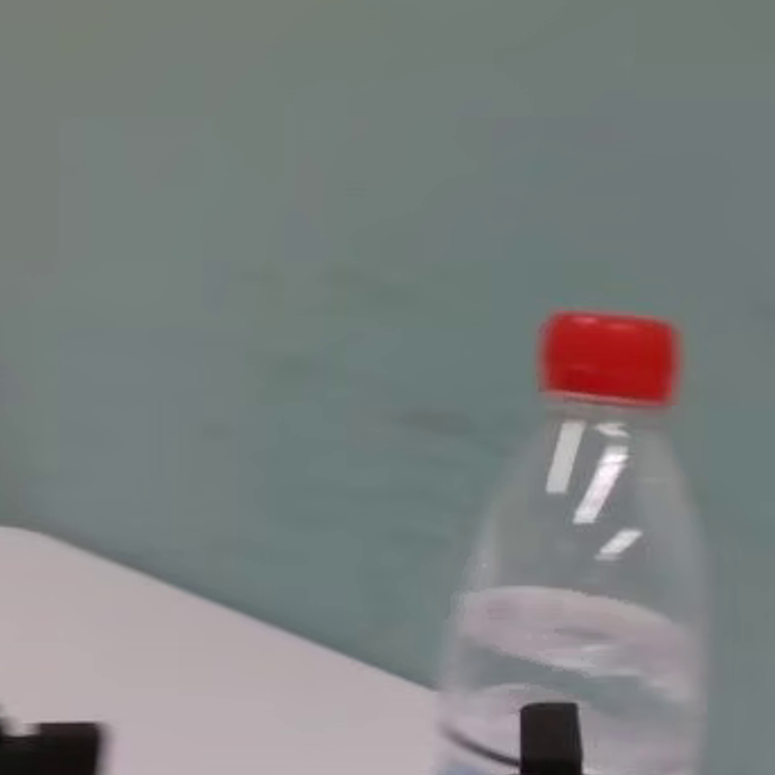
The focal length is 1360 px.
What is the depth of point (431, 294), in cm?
71.2
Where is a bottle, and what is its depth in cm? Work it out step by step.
Pixel: (584, 593)
Endpoints: (465, 576), (705, 614)
Size in pixels = sqrt((705 - 465)^2 + (614 - 576)^2) = 243 px
True size ≈ 5.7 cm
Depth = focal length * true size / size in pixels = 1360 * 5.7 / 243 = 31.9 cm
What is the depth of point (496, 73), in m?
0.667
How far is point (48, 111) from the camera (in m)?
0.908
